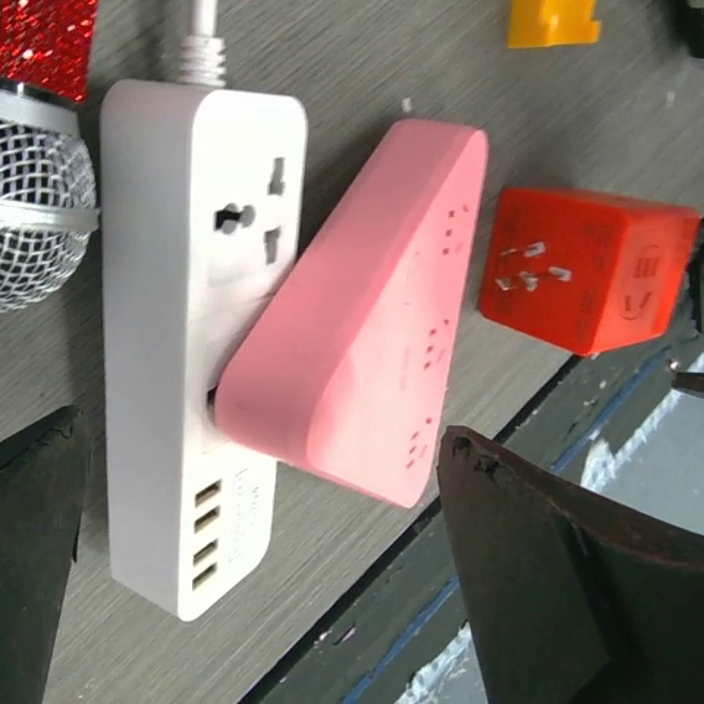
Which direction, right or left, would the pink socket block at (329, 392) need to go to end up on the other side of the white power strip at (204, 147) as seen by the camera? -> left
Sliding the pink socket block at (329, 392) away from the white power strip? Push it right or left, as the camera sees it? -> right
